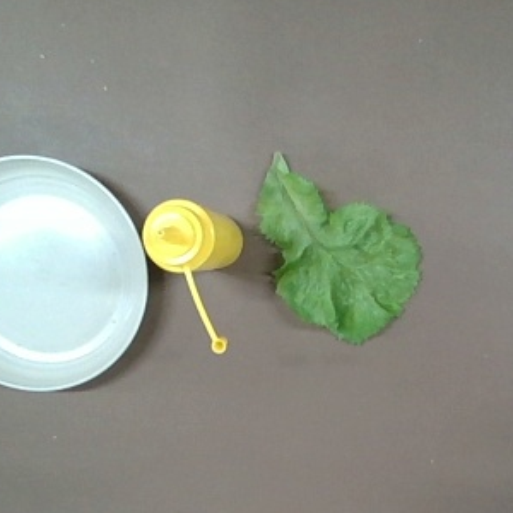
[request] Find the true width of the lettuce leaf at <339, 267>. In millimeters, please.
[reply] 102 millimeters
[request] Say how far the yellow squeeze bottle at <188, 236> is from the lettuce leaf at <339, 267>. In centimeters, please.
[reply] 16.6 centimeters
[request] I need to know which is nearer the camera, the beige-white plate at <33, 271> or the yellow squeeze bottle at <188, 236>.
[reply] the yellow squeeze bottle
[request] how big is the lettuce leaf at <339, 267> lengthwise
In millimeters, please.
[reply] 144 millimeters
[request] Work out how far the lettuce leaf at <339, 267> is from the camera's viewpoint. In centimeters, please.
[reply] 56.1 centimeters
